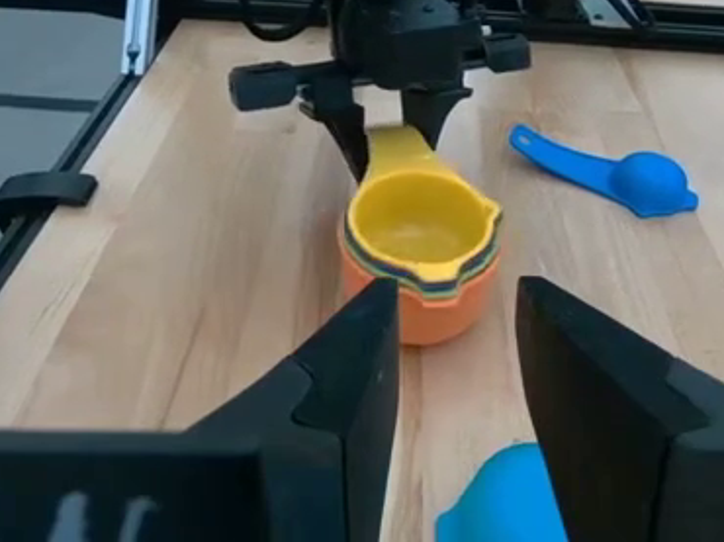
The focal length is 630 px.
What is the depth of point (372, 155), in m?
0.357
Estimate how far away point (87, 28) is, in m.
2.442
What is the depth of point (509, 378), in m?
0.316
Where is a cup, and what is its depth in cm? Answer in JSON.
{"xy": [419, 229], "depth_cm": 34.7}
